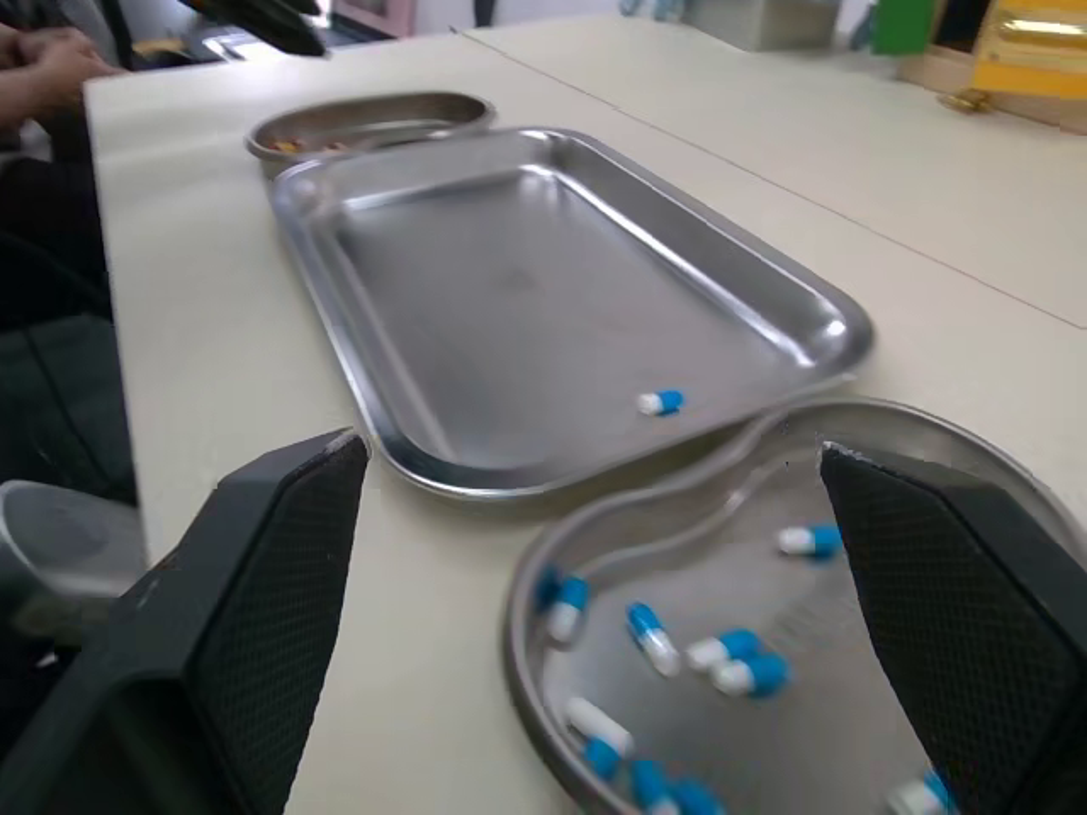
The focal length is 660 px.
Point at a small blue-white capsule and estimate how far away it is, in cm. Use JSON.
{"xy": [647, 629], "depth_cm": 18.7}
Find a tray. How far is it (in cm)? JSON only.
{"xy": [512, 281], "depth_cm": 34.7}
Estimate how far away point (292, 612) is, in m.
0.072
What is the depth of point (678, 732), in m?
0.169
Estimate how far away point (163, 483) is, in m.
0.244
